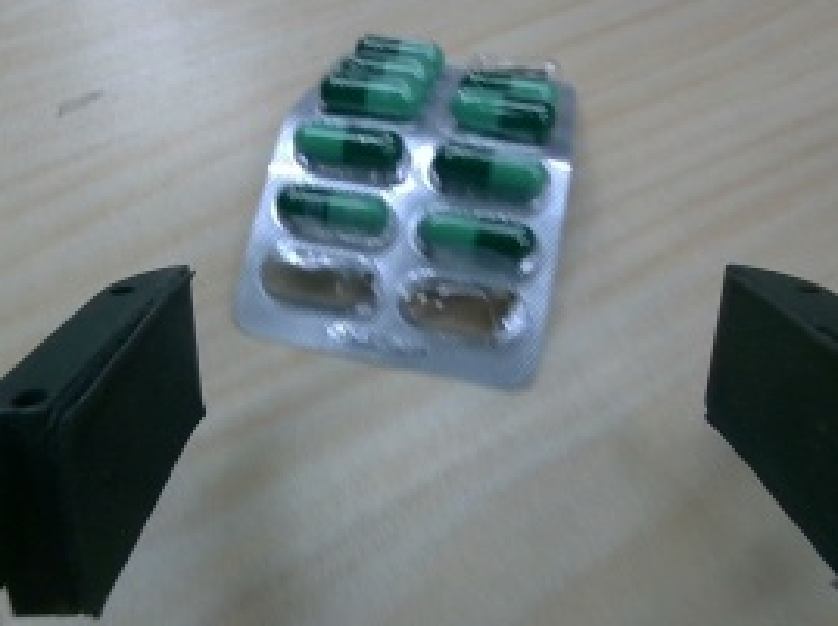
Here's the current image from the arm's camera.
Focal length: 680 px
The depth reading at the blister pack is 4.9 inches.
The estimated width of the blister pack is 2.2 inches.
